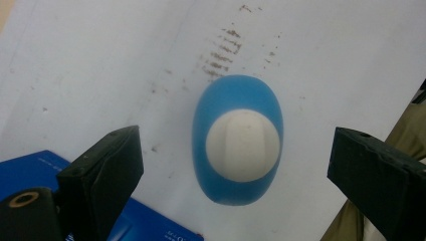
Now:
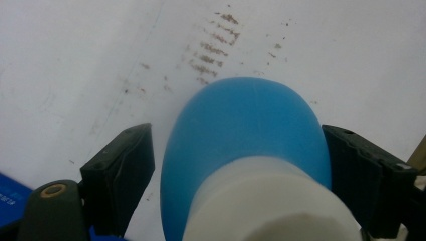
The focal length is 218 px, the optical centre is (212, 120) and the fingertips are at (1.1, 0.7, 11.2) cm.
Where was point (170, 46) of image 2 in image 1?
[187, 56]
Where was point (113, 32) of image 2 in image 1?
[143, 46]
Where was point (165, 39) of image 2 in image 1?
[183, 50]
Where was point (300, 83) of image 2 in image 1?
[291, 83]
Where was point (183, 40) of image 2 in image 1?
[197, 51]
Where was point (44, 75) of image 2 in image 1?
[92, 80]
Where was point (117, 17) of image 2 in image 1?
[146, 34]
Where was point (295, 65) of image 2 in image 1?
[286, 68]
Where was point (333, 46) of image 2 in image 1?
[316, 53]
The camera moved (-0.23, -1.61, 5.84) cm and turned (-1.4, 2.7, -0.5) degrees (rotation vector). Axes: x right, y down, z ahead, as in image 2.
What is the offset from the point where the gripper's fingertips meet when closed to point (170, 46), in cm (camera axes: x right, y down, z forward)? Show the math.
Match in image 1: (187, 56)
Lens distortion: small
With the camera's turn undone = (187, 56) rotated by (1.4, -2.7, 0.5) degrees = (177, 49)
Parallax in x = 177 - 170 = 7 px, too small to triangulate
Estimated depth ~ 21.3 cm
Right of the camera = (x - centre x) * depth / focal length = (170 - 212) * 21.3 / 218 = -4.1 cm
Down from the camera = (y - centre y) * depth / focal length = (46 - 120) * 21.3 / 218 = -7.2 cm
Offset = (right, down, depth) - fingertips = (-4.1, -7.2, 21.3) - (1.1, 0.7, 11.2) = (-5.2, -7.9, 10.1) cm
Between the fingers? no
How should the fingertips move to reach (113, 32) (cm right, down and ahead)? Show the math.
Match in image 1: (143, 46)
Lens distortion: small
With the camera's turn undone = (143, 46) rotated by (1.4, -2.7, 0.5) degrees = (132, 38)
Parallax in x = 132 - 113 = 19 px
Pixels from centre = 132 - 212 = -80 px
Depth = (focal length * move right - pixels from centre * move ahead) / parallax = (218 * (-0.23) - (-80) * 5.84) / 19 = (-50.14 - (-467.2)) / 19 = 417.06 / 19 = 22.0 cm
Right of the camera = (x - centre x) * depth / focal length = (113 - 212) * 22.0 / 218 = -10.0 cm
Down from the camera = (y - centre y) * depth / focal length = (32 - 120) * 22.0 / 218 = -8.9 cm
Offset = (right, down, depth) - fingertips = (-10.0, -8.9, 22.0) - (1.1, 0.7, 11.2) = (-11.1, -9.6, 10.8) cm
Between the fingers? no
